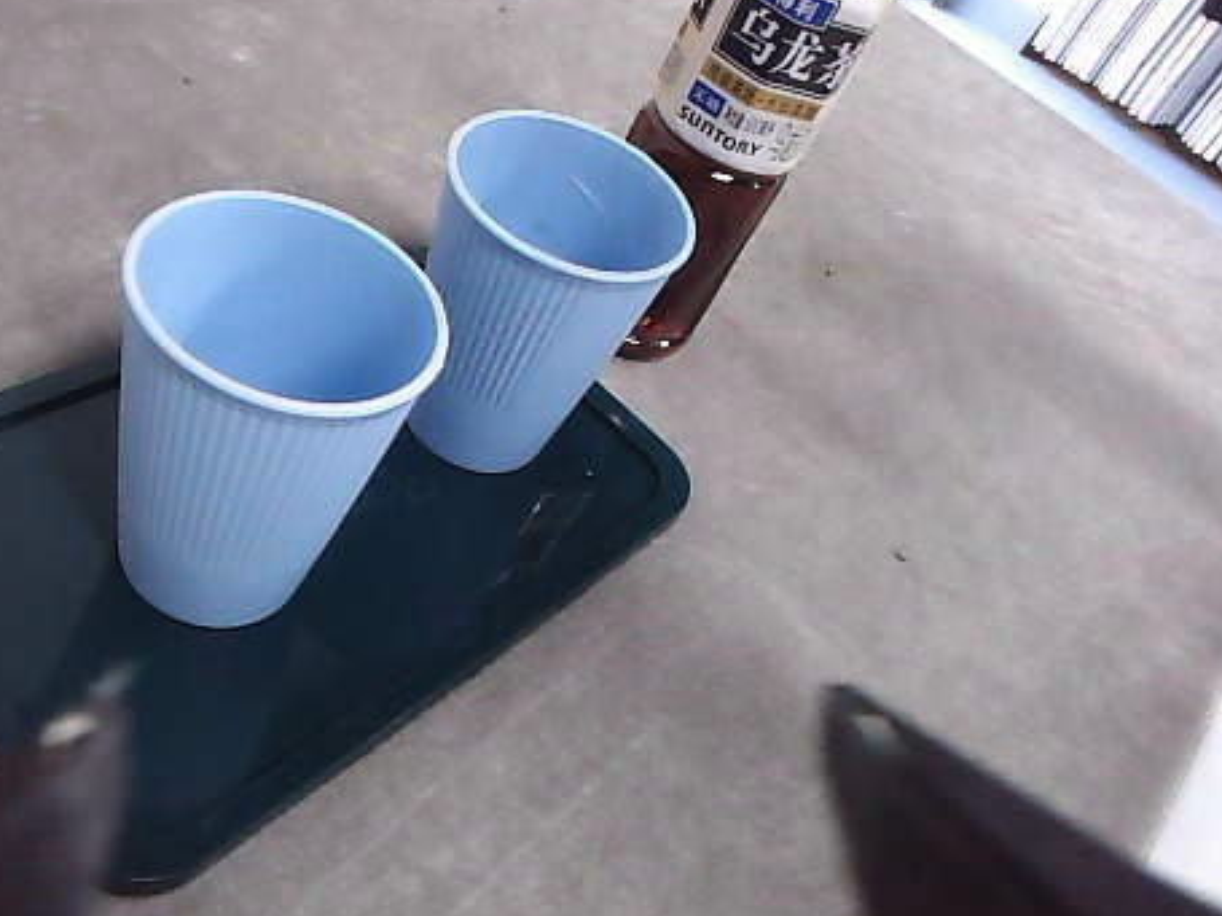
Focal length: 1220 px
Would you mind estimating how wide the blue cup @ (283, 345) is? 74 millimeters wide.
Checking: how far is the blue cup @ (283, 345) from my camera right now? I'd say 372 millimeters.
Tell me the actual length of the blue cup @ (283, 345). Roughly 121 millimeters at its longest.
